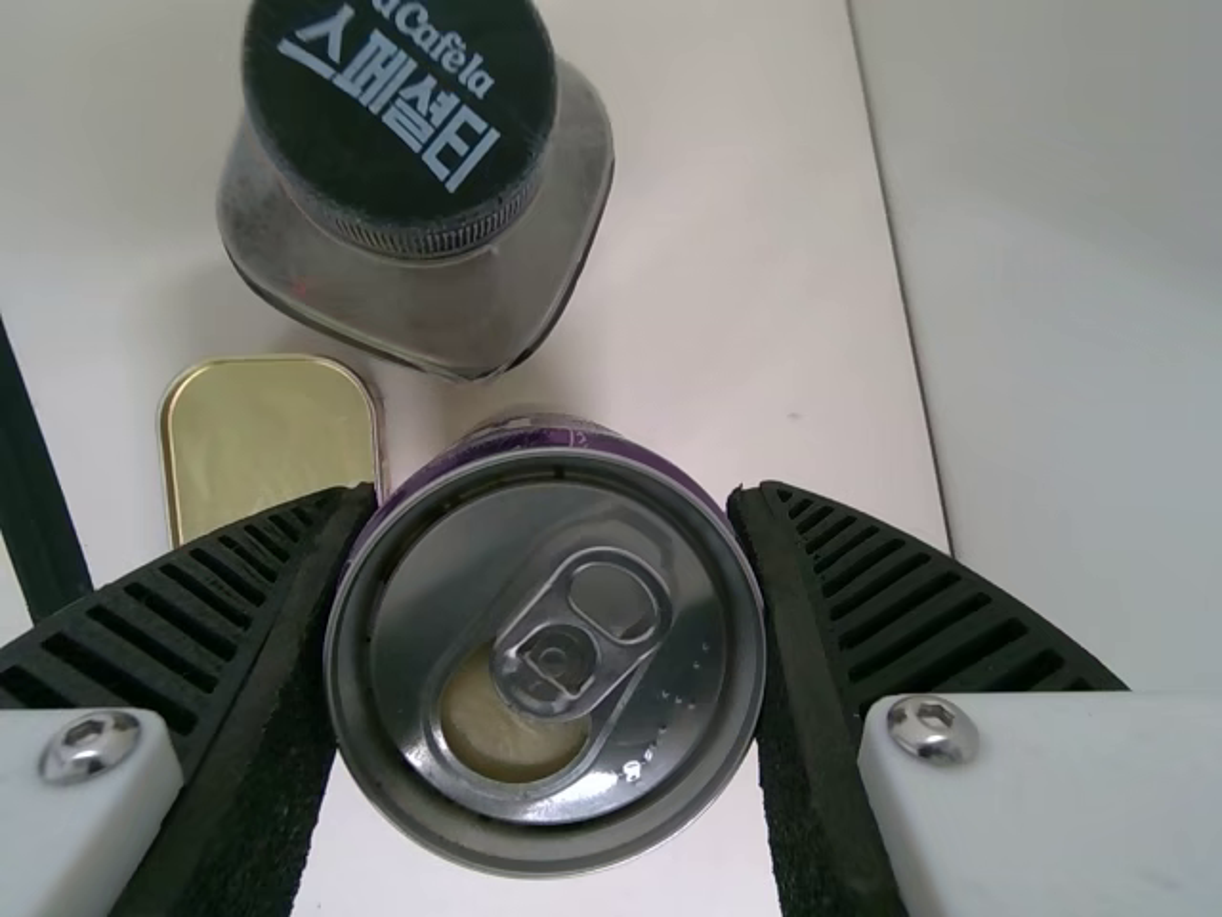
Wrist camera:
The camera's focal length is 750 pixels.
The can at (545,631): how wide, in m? 0.06 m
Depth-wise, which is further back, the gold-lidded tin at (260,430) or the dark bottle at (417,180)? the gold-lidded tin
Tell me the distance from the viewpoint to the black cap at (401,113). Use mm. 93 mm
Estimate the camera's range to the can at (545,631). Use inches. 4 in
